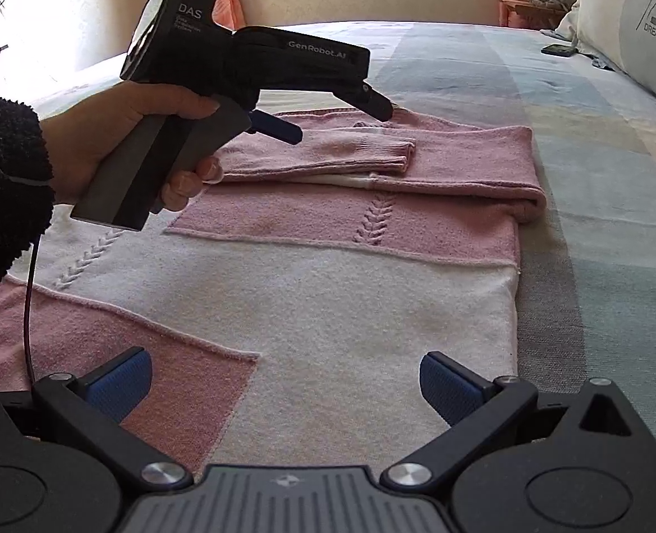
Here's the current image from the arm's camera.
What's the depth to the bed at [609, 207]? About 12.8 in.
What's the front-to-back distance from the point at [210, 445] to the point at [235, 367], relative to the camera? About 1.5 in.
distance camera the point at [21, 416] About 2.8 in.
